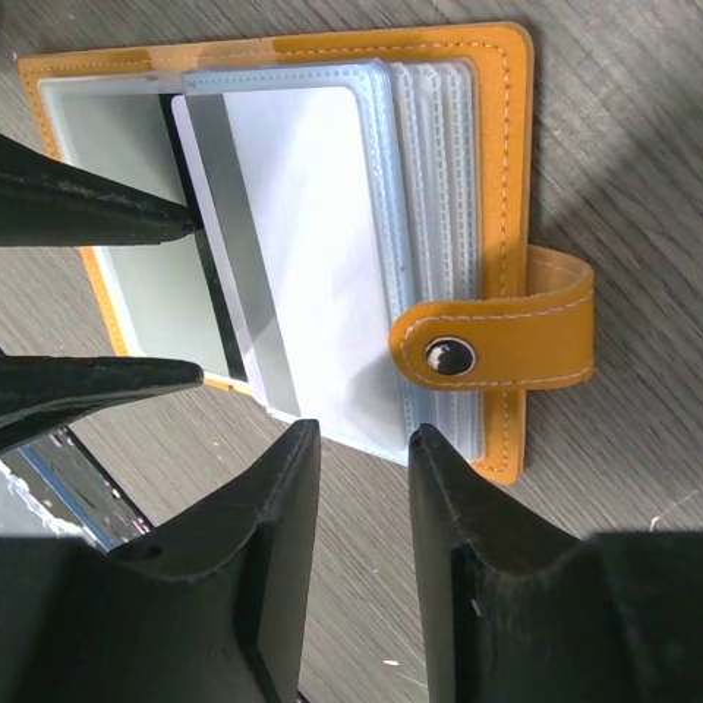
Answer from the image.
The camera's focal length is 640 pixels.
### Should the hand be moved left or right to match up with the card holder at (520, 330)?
I'm going with right.

